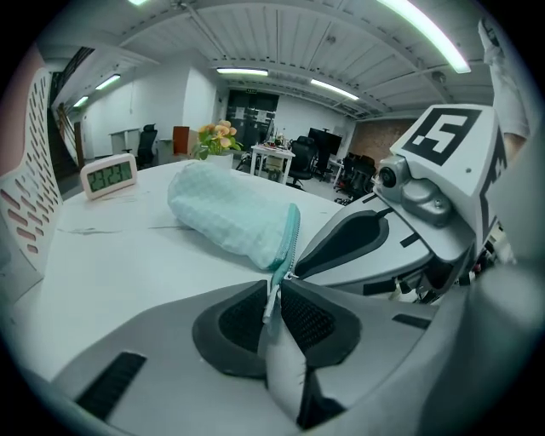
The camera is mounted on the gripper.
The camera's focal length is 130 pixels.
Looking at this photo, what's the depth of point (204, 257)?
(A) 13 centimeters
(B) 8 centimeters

A

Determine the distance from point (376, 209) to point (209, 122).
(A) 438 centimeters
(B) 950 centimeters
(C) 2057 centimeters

A

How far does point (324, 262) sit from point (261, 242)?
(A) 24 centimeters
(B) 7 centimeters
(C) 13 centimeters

B

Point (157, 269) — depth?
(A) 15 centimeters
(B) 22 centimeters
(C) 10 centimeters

C

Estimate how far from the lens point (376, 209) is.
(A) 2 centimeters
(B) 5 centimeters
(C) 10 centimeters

C

